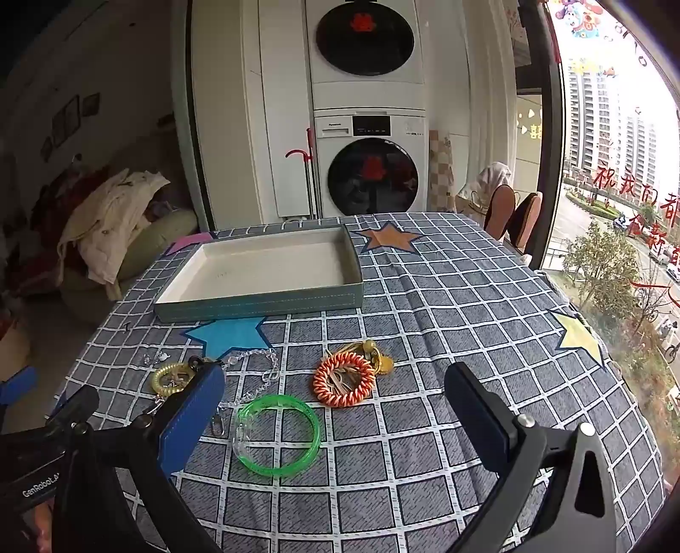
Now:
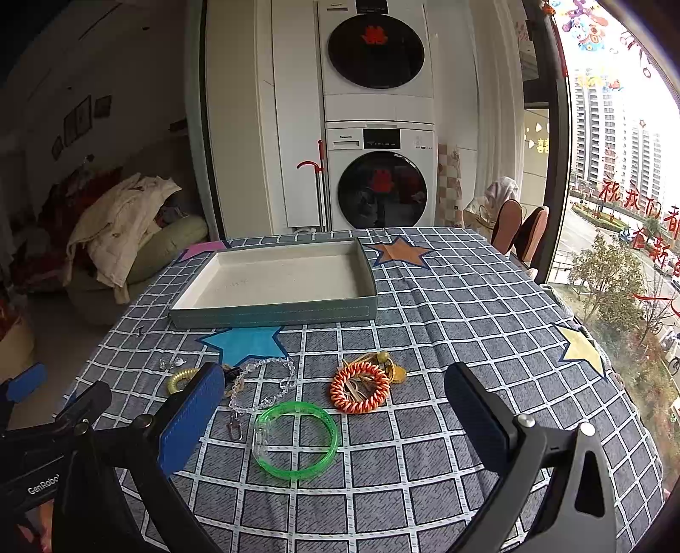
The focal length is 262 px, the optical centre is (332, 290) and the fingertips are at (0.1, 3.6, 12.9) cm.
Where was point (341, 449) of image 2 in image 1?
[325, 444]
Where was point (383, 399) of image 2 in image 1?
[369, 391]
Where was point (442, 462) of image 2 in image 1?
[432, 458]
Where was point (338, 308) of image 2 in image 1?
[323, 297]
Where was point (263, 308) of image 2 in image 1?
[247, 299]
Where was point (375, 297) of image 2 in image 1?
[361, 284]
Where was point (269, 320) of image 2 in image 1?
[252, 311]
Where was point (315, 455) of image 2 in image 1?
[298, 451]
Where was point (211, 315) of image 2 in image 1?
[195, 308]
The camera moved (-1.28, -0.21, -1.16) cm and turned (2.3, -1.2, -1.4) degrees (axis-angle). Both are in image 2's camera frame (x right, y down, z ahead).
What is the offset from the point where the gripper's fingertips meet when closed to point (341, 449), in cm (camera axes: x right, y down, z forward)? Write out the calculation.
Match in image 1: (325, 444)
Lens distortion: too large to triangulate
Depth: about 19.1 cm
Right of the camera: about 0.7 cm
Down from the camera: about 13.3 cm
From the fingertips = (right, down, depth) - fingertips = (0.7, 13.3, 19.1) - (0.1, 3.6, 12.9) = (0.6, 9.7, 6.2) cm
Is that point where the fingertips would close? no
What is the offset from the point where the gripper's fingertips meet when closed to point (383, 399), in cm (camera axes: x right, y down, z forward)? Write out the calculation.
Match in image 1: (369, 391)
Lens distortion: too large to triangulate
Depth: about 22.4 cm
Right of the camera: about 4.7 cm
Down from the camera: about 10.0 cm
From the fingertips = (right, down, depth) - fingertips = (4.7, 10.0, 22.4) - (0.1, 3.6, 12.9) = (4.6, 6.4, 9.5) cm
Is that point where the fingertips would close? no
